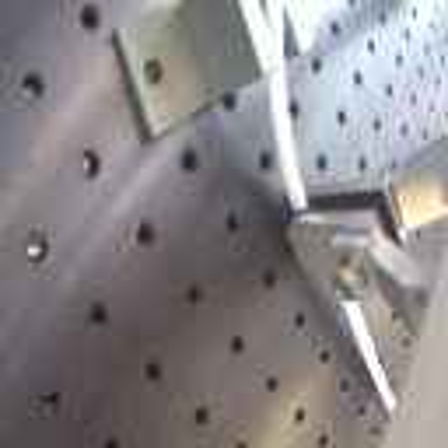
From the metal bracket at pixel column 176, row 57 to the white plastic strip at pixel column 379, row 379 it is 6.6 inches.
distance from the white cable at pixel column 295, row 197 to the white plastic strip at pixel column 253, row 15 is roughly 2.3 inches
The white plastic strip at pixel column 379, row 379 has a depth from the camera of 7.6 inches.
